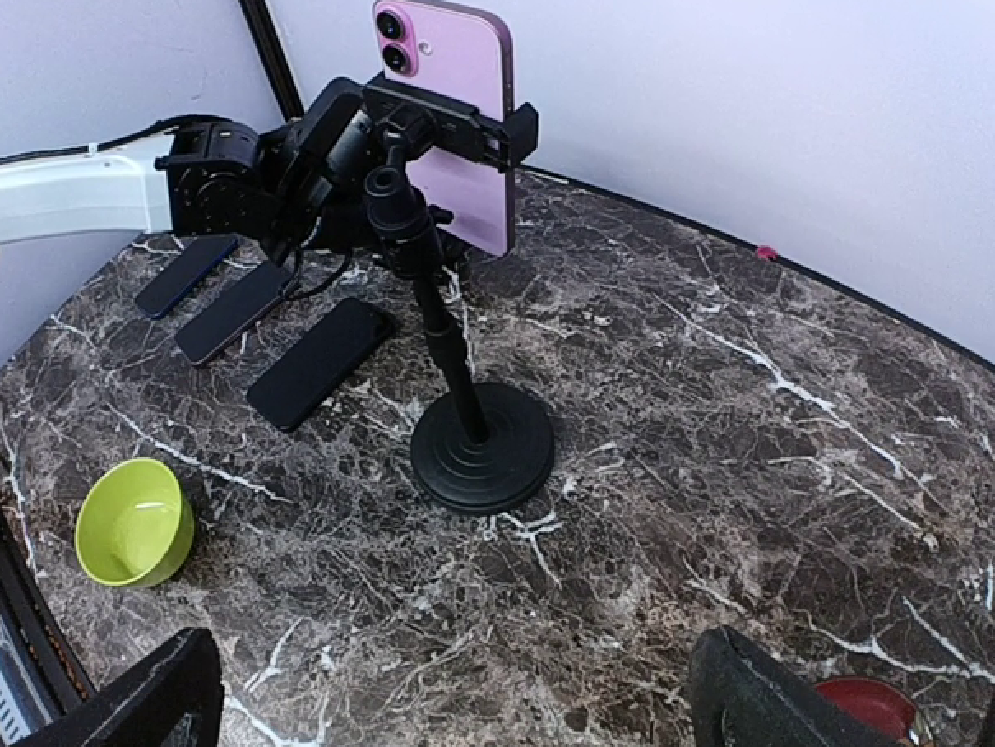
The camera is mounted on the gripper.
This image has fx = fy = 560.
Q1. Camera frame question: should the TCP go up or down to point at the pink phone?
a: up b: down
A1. a

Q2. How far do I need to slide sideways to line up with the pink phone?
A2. 0.3 cm left

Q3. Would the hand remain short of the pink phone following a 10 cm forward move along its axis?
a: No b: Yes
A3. b

